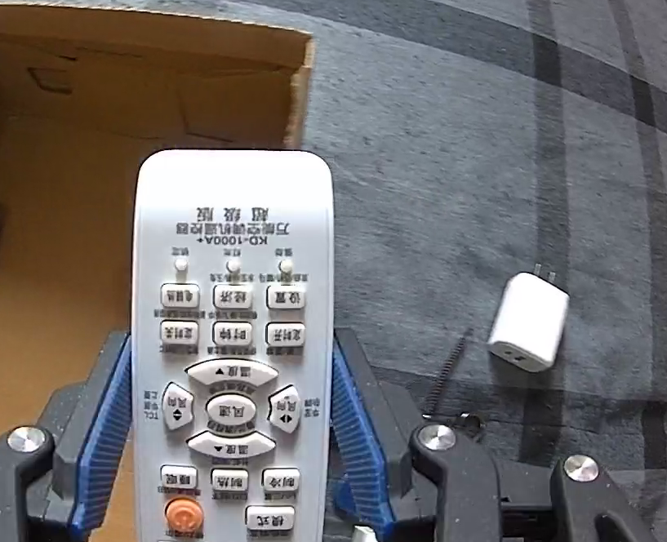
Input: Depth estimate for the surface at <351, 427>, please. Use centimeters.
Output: 10.0 cm
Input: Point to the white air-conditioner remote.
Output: <234, 382>
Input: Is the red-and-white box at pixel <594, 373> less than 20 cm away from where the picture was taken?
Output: No red-and-white box in view, so I can't say.
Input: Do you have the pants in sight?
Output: nope
